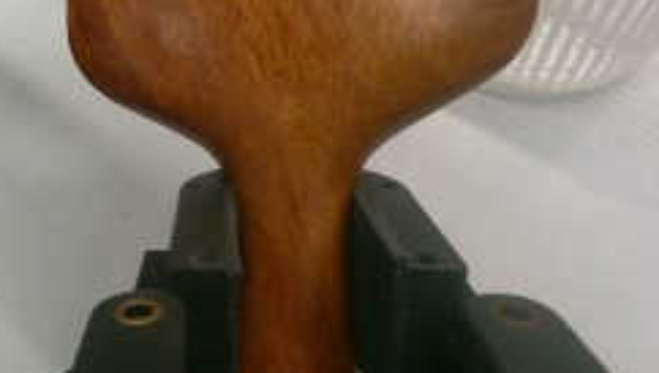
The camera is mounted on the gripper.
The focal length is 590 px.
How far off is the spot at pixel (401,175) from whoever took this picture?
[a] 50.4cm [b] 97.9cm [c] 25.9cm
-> [c]
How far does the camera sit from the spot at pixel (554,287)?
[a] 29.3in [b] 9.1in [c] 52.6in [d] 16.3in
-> [b]
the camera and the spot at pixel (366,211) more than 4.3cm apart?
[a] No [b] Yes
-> [b]
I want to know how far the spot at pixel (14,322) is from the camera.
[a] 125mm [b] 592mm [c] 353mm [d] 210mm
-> [d]
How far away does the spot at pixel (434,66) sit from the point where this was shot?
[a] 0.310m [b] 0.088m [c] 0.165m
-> [b]
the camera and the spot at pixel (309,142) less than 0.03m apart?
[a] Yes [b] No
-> [b]
